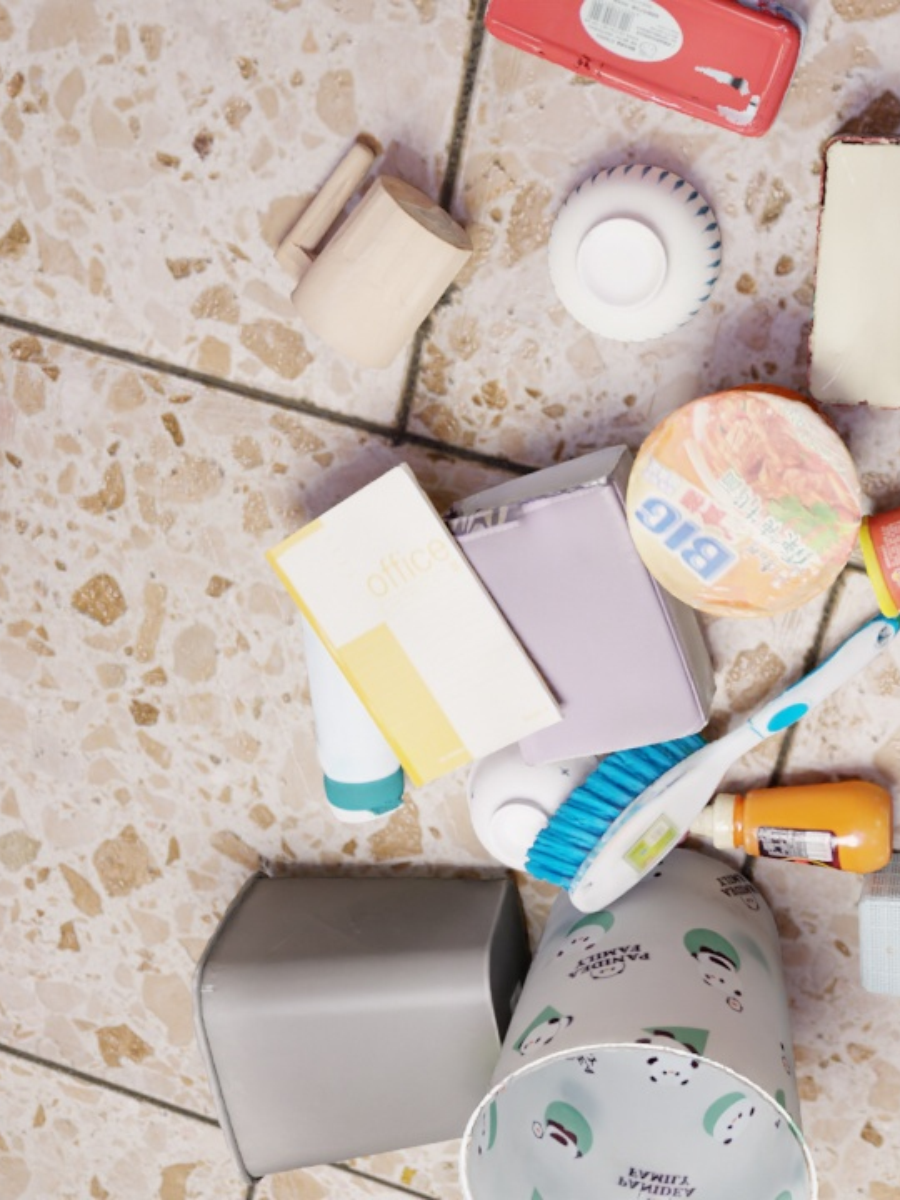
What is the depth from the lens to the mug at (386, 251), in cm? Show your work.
Opposite edges: (419, 189), (314, 335)
Real size parallel to the image plane ≈ 12.3 cm
Size in pixels = √((419 − 314)² + (335 − 189)²) = 180 px
Focal length ≈ 1530 px
Depth = focal length × real size ÷ size in pixels = 1530 × 12.3 ÷ 180 = 104.5 cm
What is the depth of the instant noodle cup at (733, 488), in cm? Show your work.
Opposite edges: (626, 506), (868, 506)
Real size parallel to the image plane ≈ 16.2 cm
Size in pixels = 868 − 626 = 242 px
Depth = focal length × real size ÷ size in pixels = 1530 × 16.2 ÷ 242 = 102.4 cm
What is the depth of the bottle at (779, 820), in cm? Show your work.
Opposite edges: (698, 816), (892, 849)
Real size parallel to the image plane ≈ 14.5 cm
Size in pixels = √((892 − 698)² + (849 − 816)²) = 197 px
Depth = focal length × real size ÷ size in pixels = 1530 × 14.5 ÷ 197 = 112.6 cm
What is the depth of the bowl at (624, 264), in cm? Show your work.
Opposite edges: (634, 163), (634, 343)
Real size parallel to the image plane ≈ 11.9 cm
Size in pixels = 343 − 163 = 180 px
Depth = focal length × real size ÷ size in pixels = 1530 × 11.9 ÷ 180 = 101.2 cm
